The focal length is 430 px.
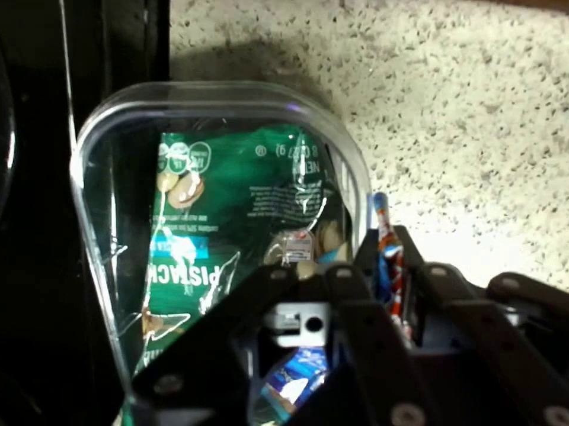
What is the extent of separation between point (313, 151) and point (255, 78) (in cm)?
6.6

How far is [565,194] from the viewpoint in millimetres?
245

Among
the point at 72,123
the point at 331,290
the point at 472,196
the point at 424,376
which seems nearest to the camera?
the point at 424,376

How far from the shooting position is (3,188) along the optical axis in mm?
226

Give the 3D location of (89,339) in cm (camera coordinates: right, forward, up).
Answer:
(-11.3, 25.8, -7.4)

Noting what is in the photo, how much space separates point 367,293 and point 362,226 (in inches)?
3.46

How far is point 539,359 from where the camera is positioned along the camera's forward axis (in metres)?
0.083

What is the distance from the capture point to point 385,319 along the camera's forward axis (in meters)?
0.098

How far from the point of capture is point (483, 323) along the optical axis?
96mm

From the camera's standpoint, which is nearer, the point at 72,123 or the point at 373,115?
the point at 72,123

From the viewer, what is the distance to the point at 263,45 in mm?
234

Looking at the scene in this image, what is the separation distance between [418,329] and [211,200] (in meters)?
0.115

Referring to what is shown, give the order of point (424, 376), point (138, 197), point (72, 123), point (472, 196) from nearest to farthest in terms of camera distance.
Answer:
point (424, 376)
point (72, 123)
point (138, 197)
point (472, 196)

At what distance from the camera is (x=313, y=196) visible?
0.205 metres

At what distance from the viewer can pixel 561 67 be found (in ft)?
0.720

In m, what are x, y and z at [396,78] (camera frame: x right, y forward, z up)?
(0.060, 0.232, 0.072)

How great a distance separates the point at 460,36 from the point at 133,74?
168mm

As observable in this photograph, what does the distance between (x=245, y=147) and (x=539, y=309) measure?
0.461 ft

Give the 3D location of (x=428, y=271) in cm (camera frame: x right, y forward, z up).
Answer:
(4.5, 13.3, -1.8)

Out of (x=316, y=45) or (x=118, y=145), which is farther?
(x=316, y=45)

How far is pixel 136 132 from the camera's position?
21.1 cm

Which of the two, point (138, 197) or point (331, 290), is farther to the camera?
point (138, 197)
